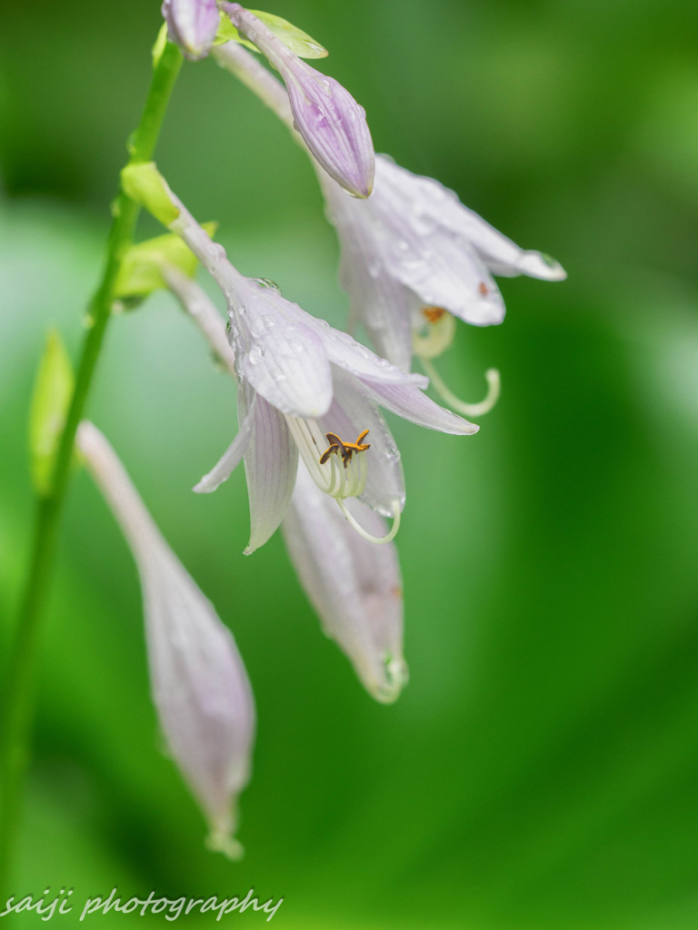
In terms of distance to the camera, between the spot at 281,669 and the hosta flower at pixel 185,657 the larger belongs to the spot at 281,669.
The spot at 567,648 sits 18.5 cm from the camera.
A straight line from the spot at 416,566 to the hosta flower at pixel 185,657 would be 5.5 cm long.
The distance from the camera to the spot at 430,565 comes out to 19.0 cm.
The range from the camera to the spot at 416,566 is 19.0 cm.
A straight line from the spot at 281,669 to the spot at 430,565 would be 2.4 cm long.
